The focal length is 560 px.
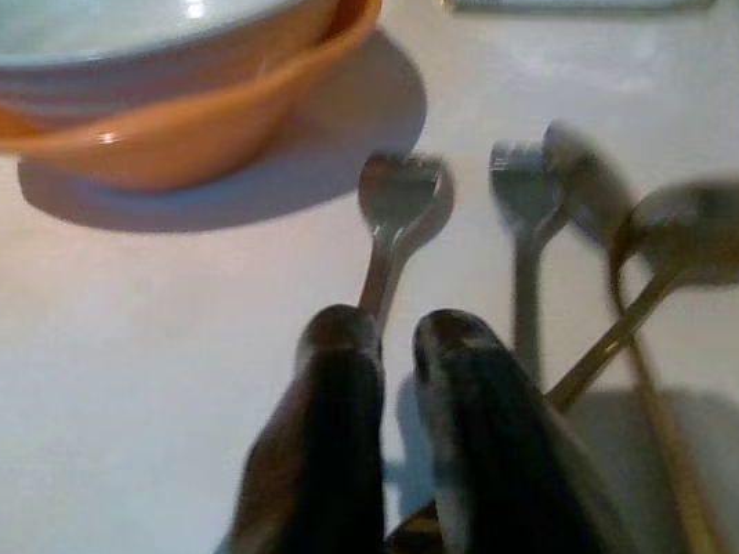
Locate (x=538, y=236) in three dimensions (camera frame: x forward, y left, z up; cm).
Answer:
(17.8, -5.3, 1.3)

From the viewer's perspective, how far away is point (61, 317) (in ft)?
0.581

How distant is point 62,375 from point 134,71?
89 millimetres

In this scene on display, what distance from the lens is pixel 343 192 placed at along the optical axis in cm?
20.9

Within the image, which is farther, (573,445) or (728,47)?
(728,47)

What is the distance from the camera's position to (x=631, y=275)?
0.164 meters

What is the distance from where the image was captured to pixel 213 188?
0.217 meters

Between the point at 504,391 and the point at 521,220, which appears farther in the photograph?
the point at 521,220

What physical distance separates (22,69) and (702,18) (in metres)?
0.299

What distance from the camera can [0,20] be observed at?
216 millimetres

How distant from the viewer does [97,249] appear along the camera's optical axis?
0.199 meters

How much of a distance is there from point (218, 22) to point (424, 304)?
9.7 cm

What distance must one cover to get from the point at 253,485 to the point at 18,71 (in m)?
0.134

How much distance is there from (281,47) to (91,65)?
0.175 ft

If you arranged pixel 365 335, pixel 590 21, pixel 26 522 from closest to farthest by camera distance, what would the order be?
pixel 365 335 → pixel 26 522 → pixel 590 21

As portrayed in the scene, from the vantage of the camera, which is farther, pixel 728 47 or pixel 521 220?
pixel 728 47

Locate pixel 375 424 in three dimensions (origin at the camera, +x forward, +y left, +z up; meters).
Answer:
(0.070, -0.001, -0.019)

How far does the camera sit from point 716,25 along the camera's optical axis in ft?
0.904

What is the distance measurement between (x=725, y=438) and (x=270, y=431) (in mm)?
113

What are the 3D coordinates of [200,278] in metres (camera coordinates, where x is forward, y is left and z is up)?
(0.184, 0.056, 0.000)

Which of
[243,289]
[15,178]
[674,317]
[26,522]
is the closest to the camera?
[26,522]

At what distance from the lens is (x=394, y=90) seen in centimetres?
25.9

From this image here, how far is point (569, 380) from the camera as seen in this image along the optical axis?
142 mm
